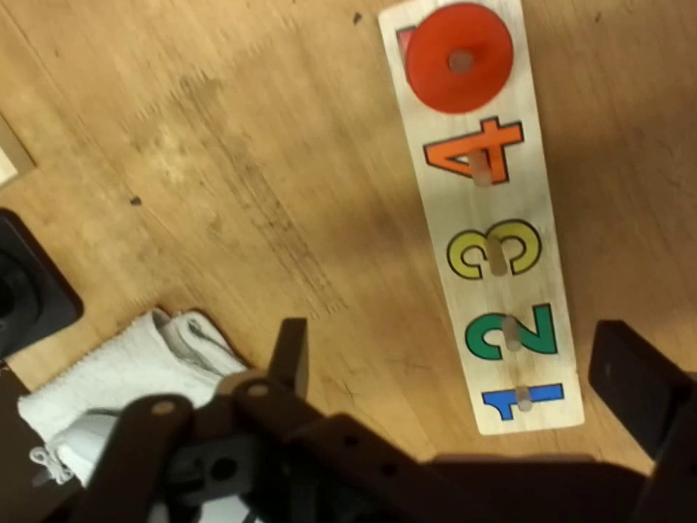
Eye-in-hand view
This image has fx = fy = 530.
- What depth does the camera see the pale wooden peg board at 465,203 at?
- roughly 24.4 centimetres
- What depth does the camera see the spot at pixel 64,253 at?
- roughly 29.6 centimetres
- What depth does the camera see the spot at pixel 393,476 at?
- roughly 8.3 centimetres
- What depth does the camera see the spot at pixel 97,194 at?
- roughly 27.8 centimetres
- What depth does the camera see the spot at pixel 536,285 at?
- roughly 25.4 centimetres
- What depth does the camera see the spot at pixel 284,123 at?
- roughly 24.6 centimetres
